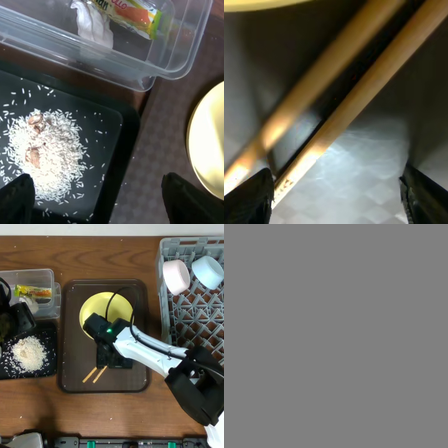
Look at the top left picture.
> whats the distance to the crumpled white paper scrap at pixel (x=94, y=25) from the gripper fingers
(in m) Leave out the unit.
0.200
